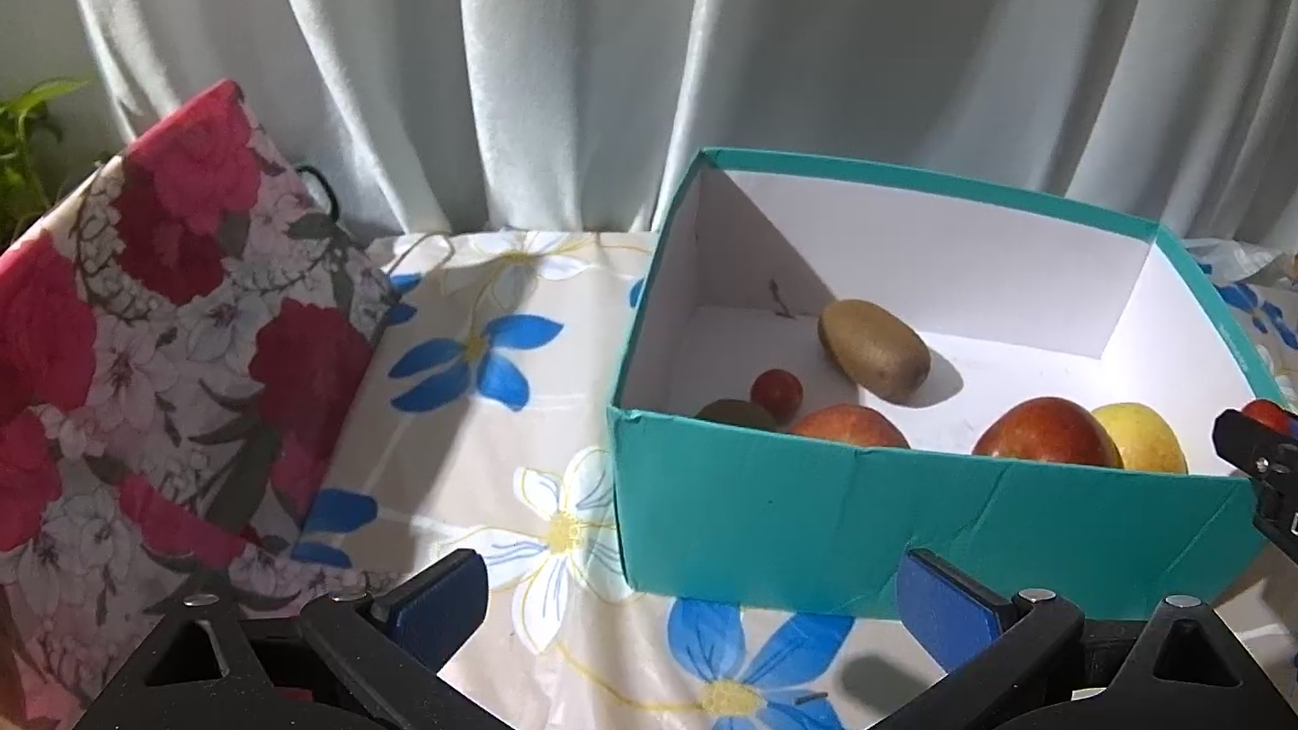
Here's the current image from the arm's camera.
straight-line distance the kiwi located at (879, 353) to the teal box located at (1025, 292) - 4.7 inches.
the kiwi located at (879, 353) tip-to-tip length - 2.7 inches.
